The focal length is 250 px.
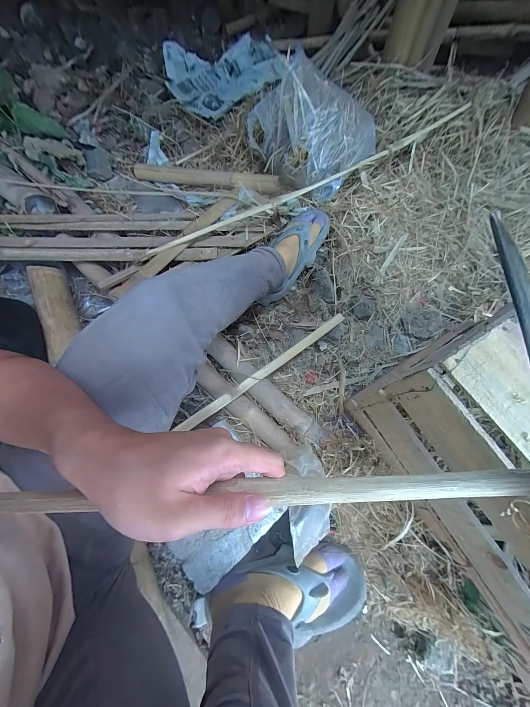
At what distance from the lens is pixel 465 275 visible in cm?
67.1

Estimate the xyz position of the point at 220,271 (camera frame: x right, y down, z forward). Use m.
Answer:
(-0.070, -0.130, 0.399)

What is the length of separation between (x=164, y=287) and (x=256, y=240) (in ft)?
1.643

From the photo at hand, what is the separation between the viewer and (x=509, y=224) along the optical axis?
674 millimetres

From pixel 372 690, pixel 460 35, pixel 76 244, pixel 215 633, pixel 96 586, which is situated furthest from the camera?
pixel 460 35

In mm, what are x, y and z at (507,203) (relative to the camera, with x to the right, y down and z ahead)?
(663, -409, 687)

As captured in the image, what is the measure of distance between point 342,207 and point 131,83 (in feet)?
3.278

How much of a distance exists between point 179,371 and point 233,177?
680 millimetres

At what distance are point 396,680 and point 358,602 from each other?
0.490ft

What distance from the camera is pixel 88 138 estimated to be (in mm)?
827

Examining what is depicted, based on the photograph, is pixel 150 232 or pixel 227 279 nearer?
pixel 227 279

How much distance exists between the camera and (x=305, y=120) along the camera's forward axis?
1.992 ft

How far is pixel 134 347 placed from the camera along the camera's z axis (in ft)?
0.893

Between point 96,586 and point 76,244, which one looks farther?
point 76,244

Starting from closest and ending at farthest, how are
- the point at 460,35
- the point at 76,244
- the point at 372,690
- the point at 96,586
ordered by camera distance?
the point at 96,586, the point at 372,690, the point at 76,244, the point at 460,35

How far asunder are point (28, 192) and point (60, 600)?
0.853 m

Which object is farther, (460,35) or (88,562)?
(460,35)

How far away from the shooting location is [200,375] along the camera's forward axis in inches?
22.13

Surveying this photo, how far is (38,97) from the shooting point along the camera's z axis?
0.867 metres

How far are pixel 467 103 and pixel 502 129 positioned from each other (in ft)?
0.404

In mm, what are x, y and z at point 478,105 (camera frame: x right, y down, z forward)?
(583, -677, 688)

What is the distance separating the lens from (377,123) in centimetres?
75.1

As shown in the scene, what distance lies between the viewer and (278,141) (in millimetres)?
672
